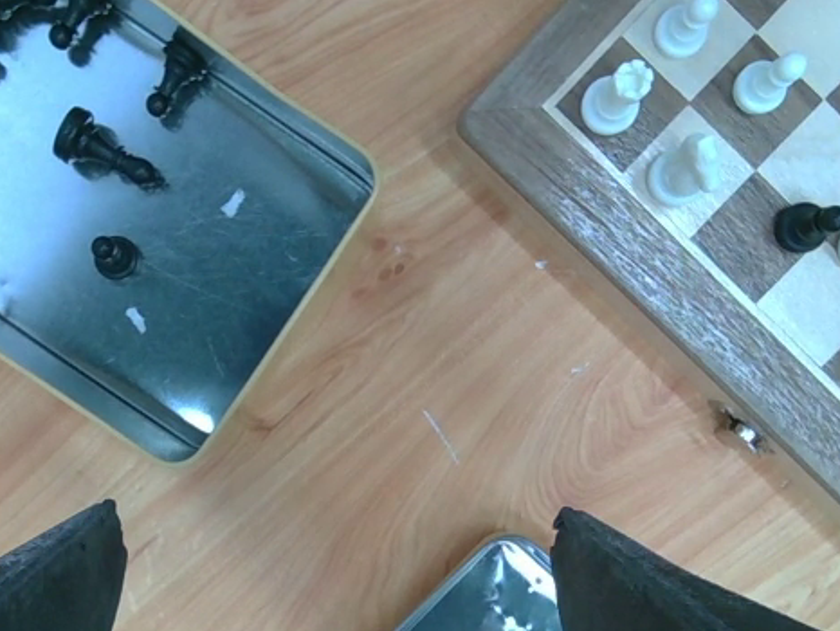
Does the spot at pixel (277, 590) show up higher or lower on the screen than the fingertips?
lower
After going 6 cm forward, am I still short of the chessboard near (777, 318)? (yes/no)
yes
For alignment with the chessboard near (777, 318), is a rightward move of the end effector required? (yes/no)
yes
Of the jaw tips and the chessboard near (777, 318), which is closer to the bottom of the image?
the jaw tips
